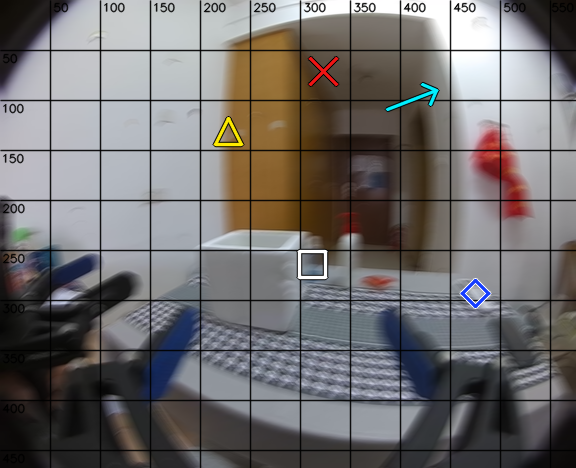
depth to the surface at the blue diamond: 1.4 ft
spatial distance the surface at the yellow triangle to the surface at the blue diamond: 6.4 ft
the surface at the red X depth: 7.0 ft
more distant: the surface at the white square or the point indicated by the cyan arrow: the point indicated by the cyan arrow
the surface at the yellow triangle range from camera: 5.5 ft
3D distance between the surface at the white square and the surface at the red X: 8.9 ft
